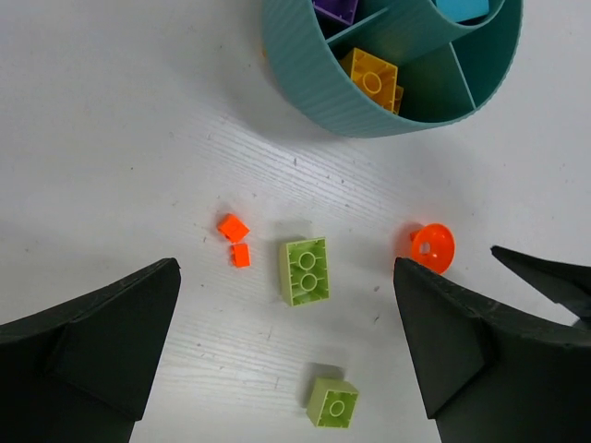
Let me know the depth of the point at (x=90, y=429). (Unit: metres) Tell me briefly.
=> 0.089 m, roughly.
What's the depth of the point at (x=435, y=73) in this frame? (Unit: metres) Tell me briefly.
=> 0.224 m or so.
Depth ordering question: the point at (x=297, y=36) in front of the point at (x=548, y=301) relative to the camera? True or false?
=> true
